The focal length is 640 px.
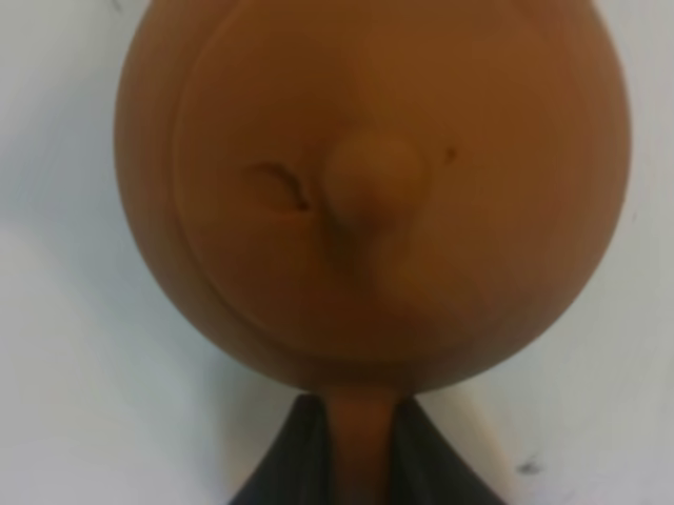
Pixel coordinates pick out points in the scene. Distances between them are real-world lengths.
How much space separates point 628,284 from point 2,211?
21.3 cm

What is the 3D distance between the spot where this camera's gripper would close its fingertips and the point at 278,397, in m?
0.116

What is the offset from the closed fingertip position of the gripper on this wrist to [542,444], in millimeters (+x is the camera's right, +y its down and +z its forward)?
(65, 34, 96)

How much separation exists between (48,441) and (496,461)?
179mm

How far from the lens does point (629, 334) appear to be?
0.199 m

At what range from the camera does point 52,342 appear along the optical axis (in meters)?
0.249

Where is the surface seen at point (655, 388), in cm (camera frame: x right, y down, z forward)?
(9.8, 4.2, 20.3)

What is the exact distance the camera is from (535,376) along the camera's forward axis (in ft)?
0.693

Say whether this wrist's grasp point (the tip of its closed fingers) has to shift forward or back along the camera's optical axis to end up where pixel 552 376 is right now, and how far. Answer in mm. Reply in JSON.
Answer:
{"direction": "forward", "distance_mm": 86}

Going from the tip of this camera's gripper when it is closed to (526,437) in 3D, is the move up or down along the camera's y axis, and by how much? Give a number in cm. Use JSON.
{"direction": "down", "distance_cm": 3.2}

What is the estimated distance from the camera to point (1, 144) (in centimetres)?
22.1

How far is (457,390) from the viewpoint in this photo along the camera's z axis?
0.715ft

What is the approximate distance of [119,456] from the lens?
263 mm

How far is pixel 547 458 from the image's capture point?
0.727 feet

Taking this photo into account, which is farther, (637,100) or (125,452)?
(125,452)

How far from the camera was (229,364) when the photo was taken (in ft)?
0.772

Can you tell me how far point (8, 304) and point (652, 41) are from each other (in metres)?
0.236

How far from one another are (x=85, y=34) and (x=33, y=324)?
0.372ft

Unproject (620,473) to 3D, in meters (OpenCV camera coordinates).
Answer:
(0.093, 0.073, 0.217)

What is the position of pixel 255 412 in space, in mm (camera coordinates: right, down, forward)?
(-33, 58, 239)

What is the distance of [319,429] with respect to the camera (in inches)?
4.07

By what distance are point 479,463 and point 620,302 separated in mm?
76

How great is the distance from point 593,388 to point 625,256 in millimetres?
46

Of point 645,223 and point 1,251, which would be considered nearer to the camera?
point 645,223

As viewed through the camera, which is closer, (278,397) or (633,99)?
(633,99)
